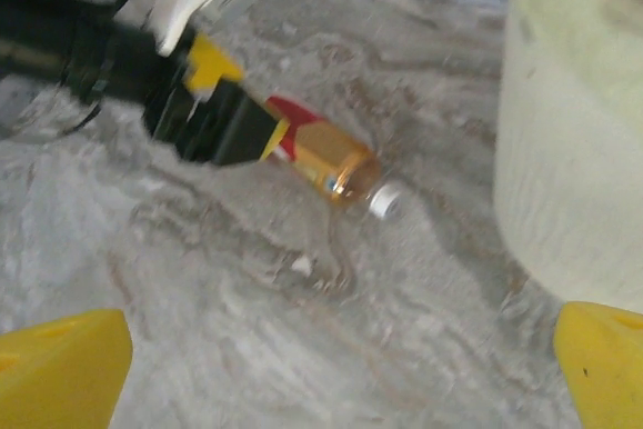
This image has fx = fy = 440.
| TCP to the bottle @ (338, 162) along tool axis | 304 millimetres |
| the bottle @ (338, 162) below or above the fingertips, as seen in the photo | above |
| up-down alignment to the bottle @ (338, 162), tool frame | down by 104 millimetres |
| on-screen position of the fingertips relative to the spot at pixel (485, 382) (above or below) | above |
